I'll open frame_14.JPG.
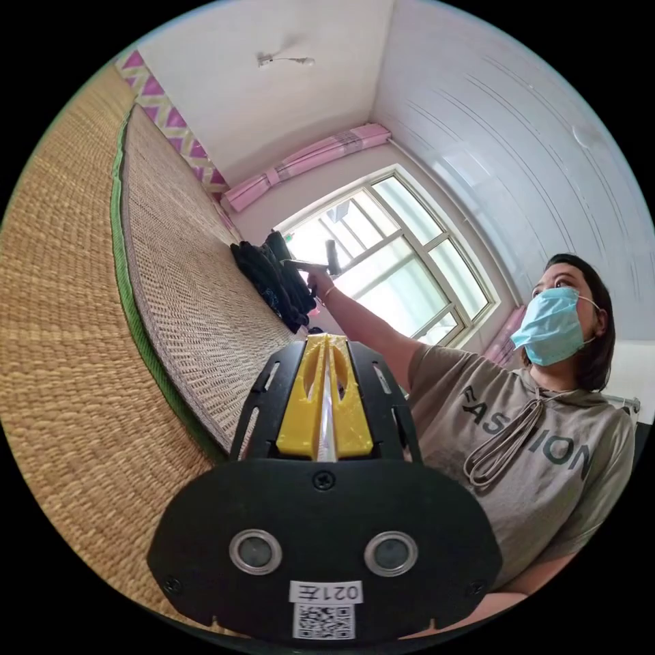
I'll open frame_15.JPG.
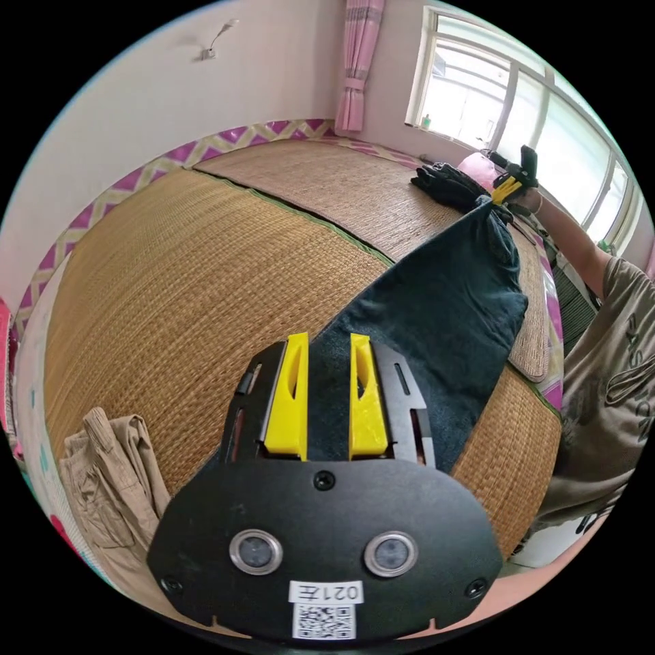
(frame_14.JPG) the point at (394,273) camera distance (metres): 2.08
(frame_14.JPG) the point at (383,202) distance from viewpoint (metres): 1.97
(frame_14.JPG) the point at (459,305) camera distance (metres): 2.07
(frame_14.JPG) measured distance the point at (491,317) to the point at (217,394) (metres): 2.82
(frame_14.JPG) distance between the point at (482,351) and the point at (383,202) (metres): 2.22
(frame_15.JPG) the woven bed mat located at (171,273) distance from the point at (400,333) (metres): 0.42
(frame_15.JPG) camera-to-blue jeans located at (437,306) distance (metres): 0.28
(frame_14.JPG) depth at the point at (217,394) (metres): 0.17
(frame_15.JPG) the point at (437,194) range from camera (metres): 0.57
